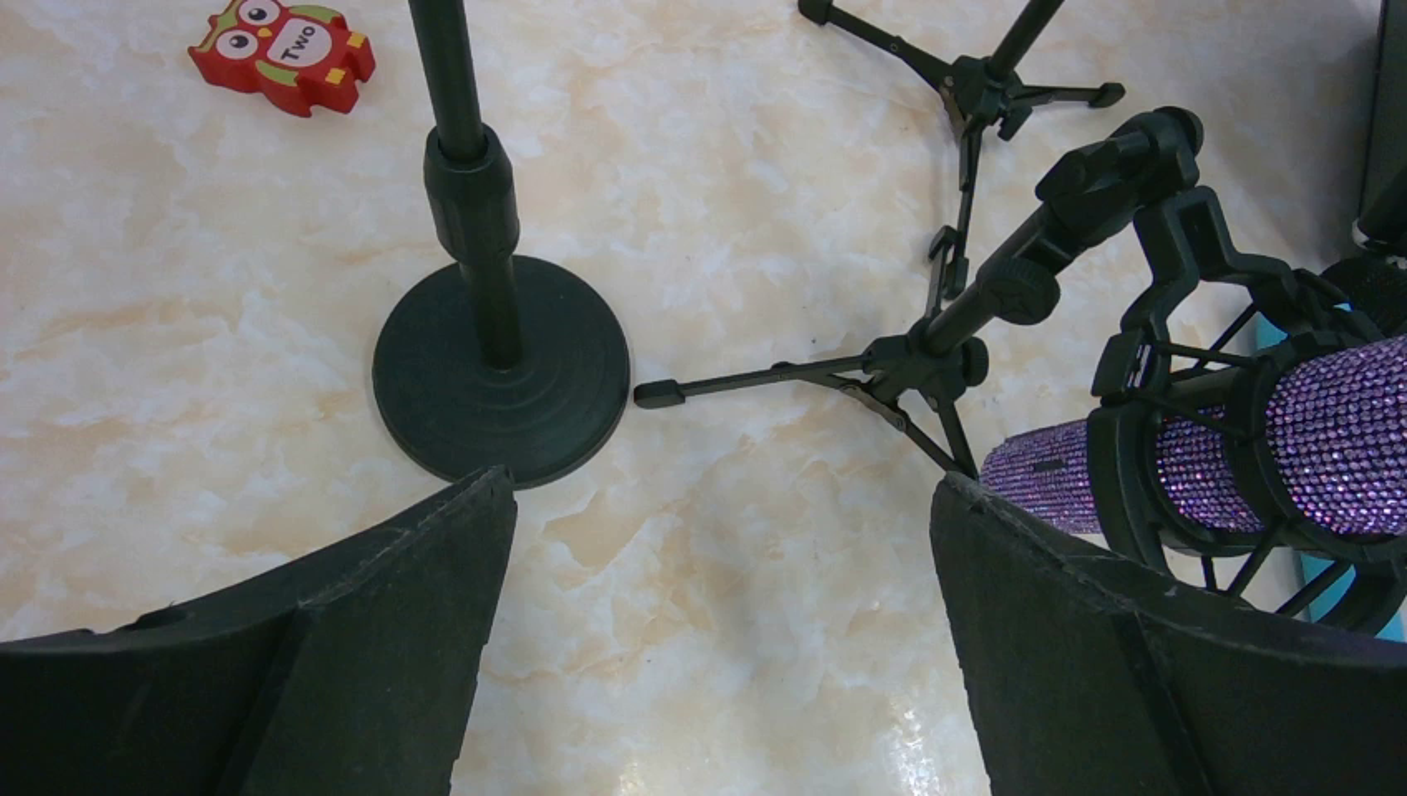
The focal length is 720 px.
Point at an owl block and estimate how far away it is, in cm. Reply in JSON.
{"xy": [281, 50], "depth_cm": 34.2}
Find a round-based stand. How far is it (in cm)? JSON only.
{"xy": [530, 415], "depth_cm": 30.4}
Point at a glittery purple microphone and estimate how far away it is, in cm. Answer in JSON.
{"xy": [1336, 413], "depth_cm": 14.9}
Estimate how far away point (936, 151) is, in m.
0.422
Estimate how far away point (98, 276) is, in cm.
30.6
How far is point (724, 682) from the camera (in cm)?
29.5
